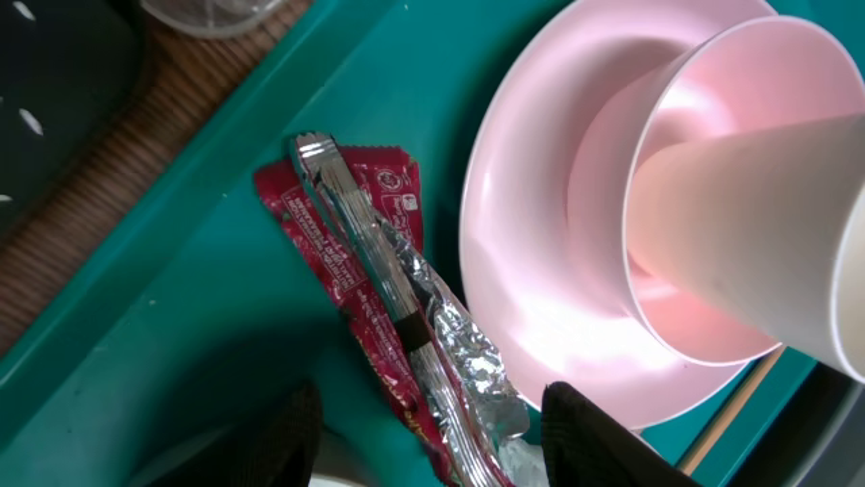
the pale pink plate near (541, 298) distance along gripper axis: 0.083 metres
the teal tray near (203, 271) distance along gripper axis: 0.055 metres
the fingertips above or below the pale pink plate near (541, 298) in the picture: below
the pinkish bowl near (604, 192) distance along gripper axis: 0.069 metres
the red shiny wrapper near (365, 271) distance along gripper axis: 0.049 metres
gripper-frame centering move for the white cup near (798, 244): right: 0.093 metres / up: 0.024 metres
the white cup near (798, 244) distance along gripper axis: 0.029 metres
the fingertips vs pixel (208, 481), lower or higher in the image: higher
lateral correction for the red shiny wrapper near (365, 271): left
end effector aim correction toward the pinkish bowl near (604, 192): right: 0.058 metres / up: 0.023 metres
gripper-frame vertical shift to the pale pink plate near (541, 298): down: 0.028 metres
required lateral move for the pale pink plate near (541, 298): right
